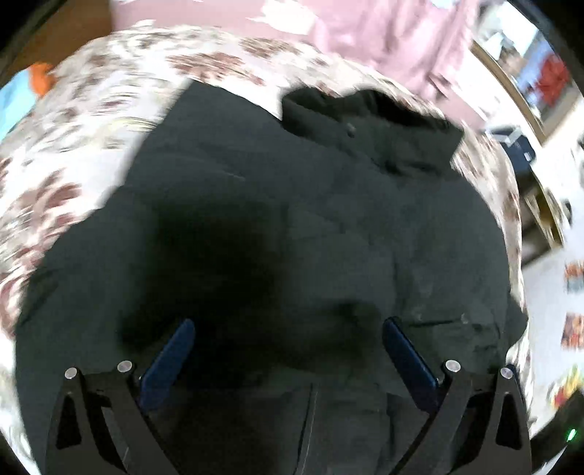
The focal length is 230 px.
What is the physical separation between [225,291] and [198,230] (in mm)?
40

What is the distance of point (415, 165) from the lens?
0.236m

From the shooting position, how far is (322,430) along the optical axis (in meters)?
0.108

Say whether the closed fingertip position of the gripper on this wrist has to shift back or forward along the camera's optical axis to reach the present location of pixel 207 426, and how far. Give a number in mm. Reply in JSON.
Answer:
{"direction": "back", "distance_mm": 31}

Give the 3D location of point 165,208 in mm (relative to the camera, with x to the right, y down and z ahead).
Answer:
(-77, -29, 124)

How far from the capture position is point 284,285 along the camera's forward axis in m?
0.132

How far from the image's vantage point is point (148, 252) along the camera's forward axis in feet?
0.367

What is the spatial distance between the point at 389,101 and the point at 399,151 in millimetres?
73

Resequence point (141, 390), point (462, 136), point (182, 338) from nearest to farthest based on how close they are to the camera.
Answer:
point (141, 390) → point (182, 338) → point (462, 136)

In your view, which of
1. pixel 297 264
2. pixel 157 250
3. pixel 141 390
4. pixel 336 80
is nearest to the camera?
pixel 141 390

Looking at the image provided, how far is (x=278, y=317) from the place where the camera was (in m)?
0.125

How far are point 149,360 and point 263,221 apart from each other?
10.5 cm

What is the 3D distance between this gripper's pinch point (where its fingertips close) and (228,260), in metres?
0.047

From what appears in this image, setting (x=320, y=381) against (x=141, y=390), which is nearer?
(x=141, y=390)

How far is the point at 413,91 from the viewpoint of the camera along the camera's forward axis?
2.266 ft

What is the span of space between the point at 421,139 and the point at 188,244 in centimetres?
26.7

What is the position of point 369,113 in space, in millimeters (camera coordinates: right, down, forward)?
(100, -174, 225)

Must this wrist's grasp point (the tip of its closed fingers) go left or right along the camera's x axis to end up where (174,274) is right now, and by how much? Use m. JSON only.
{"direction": "left", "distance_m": 0.063}

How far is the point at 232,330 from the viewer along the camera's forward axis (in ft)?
0.378

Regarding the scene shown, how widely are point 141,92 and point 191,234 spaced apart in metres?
0.249

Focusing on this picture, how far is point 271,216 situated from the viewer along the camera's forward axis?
148 millimetres

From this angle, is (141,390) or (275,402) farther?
(275,402)

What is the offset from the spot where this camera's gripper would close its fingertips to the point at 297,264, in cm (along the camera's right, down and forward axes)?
(0.6, -2.9, 0.8)

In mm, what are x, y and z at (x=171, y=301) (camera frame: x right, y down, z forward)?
(-63, 25, 108)

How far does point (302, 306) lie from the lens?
13.1cm

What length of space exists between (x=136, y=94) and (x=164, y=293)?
0.272 metres
